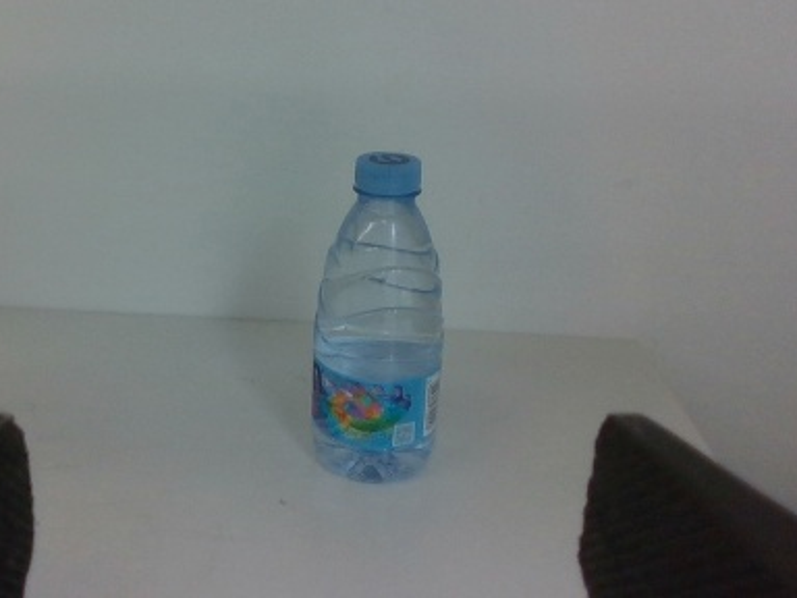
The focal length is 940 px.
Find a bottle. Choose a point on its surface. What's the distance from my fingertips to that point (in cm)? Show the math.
Where the fingertips would meet: at (317, 476), depth ≈ 11.9 cm
Bottle: at (378, 297), depth ≈ 45.6 cm
Ahead = object depth − fingertip depth = 45.6 − 11.9 = 33.7 cm
Right of the fingertips ≈ 4.8 cm
Down from the fingertips ≈ 0.4 cm
Total distance = √(ahead² + right² + down²) = √(33.7² + 4.8² + 0.4²) = 34.0 cm
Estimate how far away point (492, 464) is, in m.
0.508
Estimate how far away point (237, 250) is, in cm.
66.7
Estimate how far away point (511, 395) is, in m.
0.582
